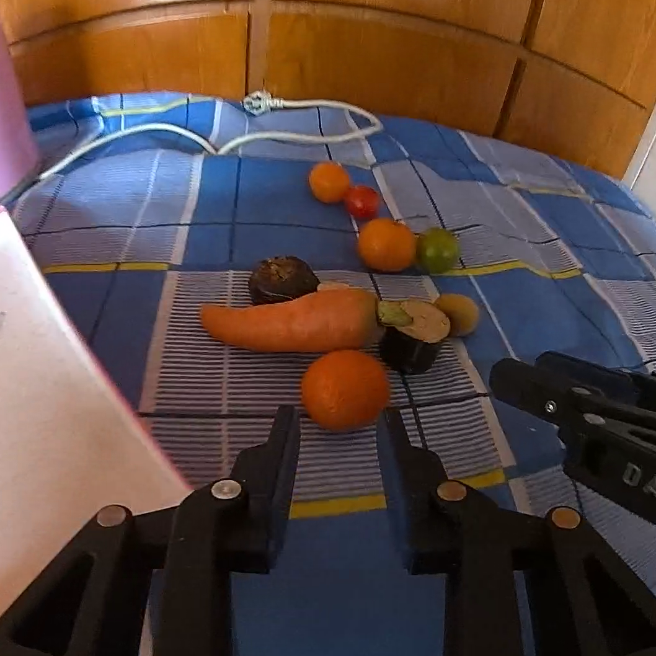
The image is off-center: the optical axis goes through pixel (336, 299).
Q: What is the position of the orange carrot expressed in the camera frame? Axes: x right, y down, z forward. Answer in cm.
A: (-0.4, 0.1, 16.6)
